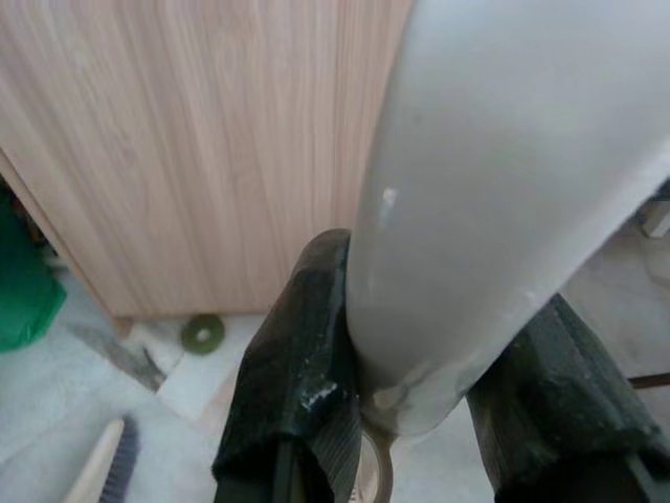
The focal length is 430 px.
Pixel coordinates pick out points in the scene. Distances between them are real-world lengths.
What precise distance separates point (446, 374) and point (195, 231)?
2.195 feet

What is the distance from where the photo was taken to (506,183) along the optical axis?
0.060m

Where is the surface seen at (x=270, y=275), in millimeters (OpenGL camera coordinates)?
(-121, -50, -780)

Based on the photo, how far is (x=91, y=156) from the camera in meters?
0.566

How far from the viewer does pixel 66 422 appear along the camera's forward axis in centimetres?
80.2

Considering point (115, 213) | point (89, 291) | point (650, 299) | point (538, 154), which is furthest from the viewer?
point (650, 299)

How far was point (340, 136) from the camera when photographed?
0.563 m

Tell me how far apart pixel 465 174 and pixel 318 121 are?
19.90 inches

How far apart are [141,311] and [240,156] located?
0.450 meters

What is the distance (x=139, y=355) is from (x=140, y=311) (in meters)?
0.109

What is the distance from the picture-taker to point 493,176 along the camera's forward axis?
0.061 m

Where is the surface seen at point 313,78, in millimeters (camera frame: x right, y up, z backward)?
(-27, 198, -499)

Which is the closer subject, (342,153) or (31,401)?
(342,153)

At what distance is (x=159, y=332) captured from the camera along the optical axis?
3.037 feet

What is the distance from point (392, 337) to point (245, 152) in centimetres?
54.8

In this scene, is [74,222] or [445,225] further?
[74,222]

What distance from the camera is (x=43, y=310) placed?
0.918 metres

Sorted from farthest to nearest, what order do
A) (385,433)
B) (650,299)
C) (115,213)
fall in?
(650,299), (115,213), (385,433)

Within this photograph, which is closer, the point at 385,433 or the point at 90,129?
the point at 385,433

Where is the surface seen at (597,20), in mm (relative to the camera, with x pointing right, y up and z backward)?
(31, 27, -51)

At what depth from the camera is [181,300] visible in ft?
2.713

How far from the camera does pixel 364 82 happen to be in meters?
0.508
